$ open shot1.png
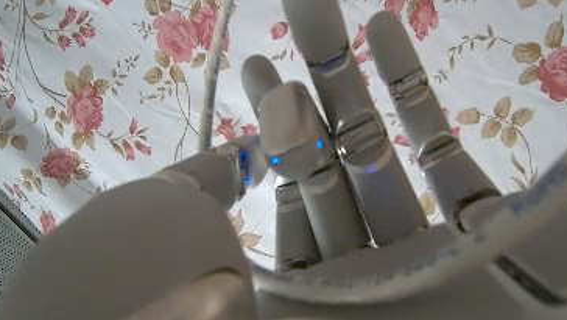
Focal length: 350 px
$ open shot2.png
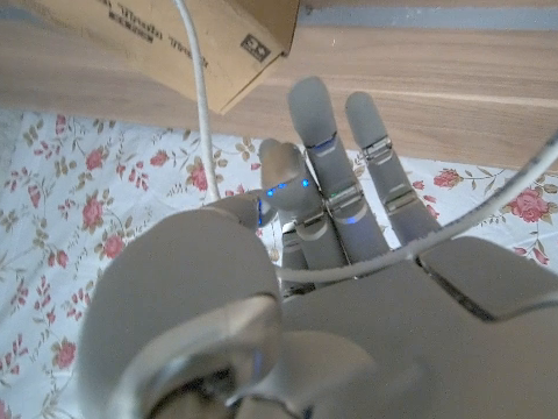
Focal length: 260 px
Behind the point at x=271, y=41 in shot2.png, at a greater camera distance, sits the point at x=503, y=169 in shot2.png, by 19.8 cm.
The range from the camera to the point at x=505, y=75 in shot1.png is 32.5 cm.
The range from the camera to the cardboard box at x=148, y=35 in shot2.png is 23.2 cm.
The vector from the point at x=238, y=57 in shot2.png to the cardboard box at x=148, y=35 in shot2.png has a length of 7.6 cm.
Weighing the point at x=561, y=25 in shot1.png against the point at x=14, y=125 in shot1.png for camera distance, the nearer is the point at x=561, y=25 in shot1.png.
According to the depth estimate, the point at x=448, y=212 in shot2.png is 40.5 cm from the camera.
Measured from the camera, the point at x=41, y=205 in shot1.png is 54.2 cm away.
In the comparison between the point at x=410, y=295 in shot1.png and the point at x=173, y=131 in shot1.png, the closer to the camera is the point at x=410, y=295 in shot1.png.
